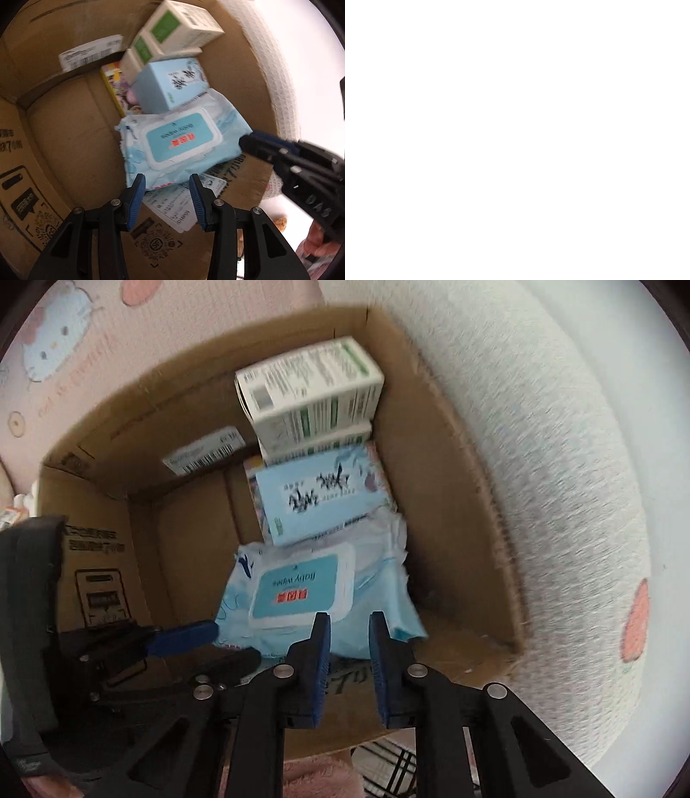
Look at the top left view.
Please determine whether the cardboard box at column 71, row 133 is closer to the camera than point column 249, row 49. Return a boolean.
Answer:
False
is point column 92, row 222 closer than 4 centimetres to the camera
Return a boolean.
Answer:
False
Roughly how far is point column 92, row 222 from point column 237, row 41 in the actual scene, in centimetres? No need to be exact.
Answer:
~25 centimetres
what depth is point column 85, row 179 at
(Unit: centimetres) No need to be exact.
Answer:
Maybe 18 centimetres.
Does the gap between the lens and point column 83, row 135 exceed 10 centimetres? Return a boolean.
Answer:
True
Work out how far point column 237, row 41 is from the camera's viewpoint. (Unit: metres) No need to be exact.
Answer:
Close to 0.13 metres.
